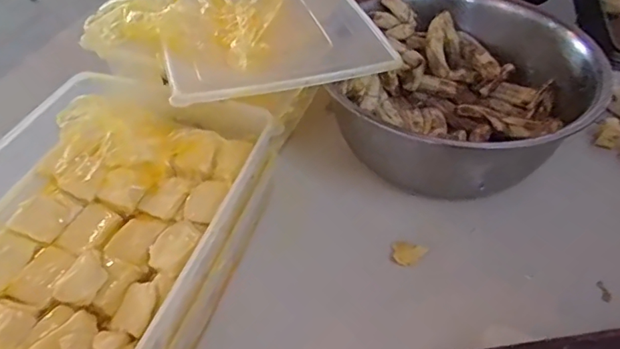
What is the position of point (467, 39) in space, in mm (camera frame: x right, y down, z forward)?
(250, -216, 788)

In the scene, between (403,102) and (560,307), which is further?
(403,102)

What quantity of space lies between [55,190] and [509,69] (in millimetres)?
654

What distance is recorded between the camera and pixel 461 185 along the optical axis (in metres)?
0.638

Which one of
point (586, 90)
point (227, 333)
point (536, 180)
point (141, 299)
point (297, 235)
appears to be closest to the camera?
point (141, 299)

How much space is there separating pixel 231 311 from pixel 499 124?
45.0cm

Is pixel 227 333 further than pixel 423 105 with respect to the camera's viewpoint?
No

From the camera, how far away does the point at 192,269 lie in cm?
48.9

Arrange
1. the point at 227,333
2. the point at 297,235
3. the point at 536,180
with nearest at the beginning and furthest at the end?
the point at 227,333 → the point at 297,235 → the point at 536,180

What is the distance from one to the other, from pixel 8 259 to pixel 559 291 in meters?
0.602

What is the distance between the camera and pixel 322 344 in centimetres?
57.2

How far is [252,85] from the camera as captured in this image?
1.899 ft

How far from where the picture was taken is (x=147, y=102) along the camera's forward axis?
65.3cm

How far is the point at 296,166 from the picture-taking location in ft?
2.270

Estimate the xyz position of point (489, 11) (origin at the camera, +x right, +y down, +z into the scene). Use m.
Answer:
(0.279, -0.254, 0.769)

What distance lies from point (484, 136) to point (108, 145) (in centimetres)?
50.7

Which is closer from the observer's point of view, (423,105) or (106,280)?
(106,280)

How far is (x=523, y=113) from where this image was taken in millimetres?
730

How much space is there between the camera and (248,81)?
1.913 ft

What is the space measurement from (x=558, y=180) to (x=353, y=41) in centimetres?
39.8

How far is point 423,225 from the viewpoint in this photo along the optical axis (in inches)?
25.50

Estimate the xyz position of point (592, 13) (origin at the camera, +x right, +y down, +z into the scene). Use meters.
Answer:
(0.712, -0.409, 1.254)

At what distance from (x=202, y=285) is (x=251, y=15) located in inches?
15.10
